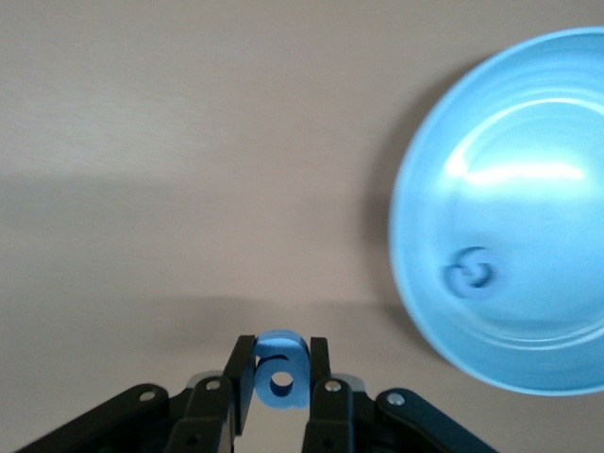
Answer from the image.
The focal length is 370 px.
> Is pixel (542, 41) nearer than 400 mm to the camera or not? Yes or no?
Yes
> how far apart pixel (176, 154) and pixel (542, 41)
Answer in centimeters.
Around 20.1 cm, point to point.
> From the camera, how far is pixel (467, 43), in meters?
Roughly 0.206 m.
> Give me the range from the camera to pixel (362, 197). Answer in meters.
Estimated at 0.217 m.
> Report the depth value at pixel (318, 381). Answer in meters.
Close to 0.122 m.
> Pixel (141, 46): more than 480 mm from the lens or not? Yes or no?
No
